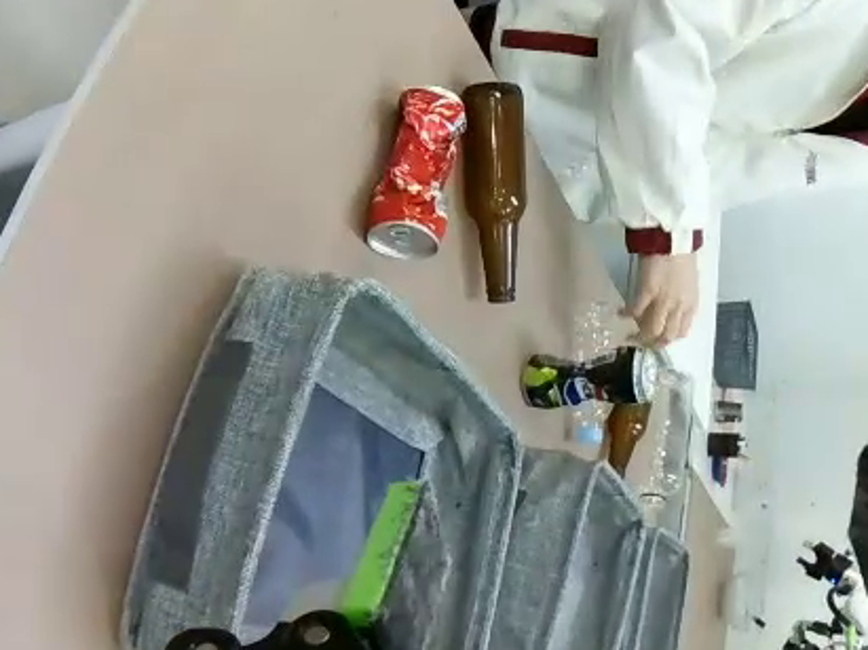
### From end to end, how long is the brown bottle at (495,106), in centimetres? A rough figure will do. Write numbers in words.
Nineteen centimetres.

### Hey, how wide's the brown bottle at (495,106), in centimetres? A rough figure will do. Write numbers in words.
Five centimetres.

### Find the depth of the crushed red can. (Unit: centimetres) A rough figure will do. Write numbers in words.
Fifty-two centimetres.

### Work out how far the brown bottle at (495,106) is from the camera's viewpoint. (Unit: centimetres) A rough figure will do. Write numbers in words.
Sixty-five centimetres.

